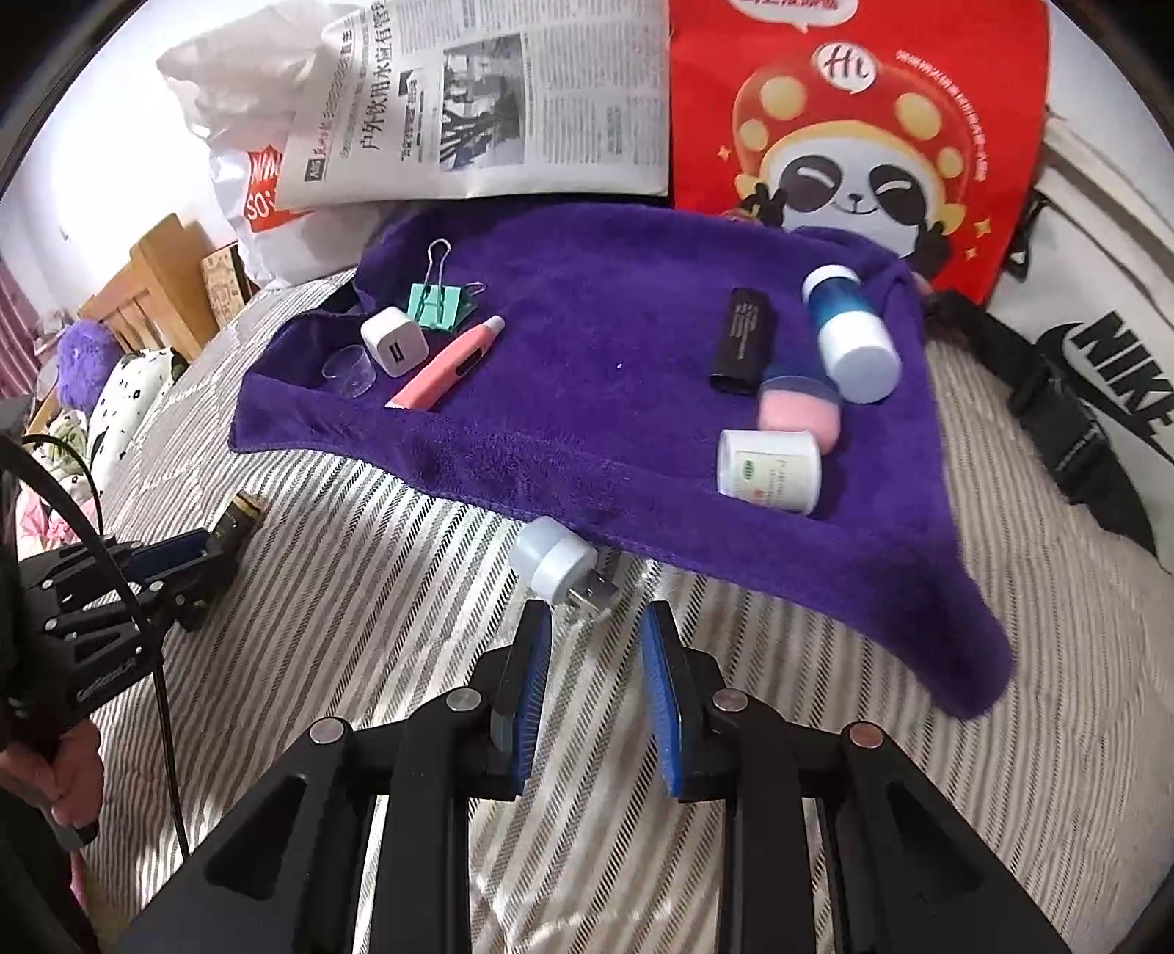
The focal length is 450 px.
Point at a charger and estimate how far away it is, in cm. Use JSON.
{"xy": [552, 558], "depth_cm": 13.7}
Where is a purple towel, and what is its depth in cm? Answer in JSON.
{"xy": [588, 419], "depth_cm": 19.0}
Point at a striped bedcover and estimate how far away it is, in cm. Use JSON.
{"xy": [368, 594], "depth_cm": 15.8}
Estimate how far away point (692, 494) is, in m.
0.13
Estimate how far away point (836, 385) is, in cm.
17.4
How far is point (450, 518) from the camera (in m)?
0.17
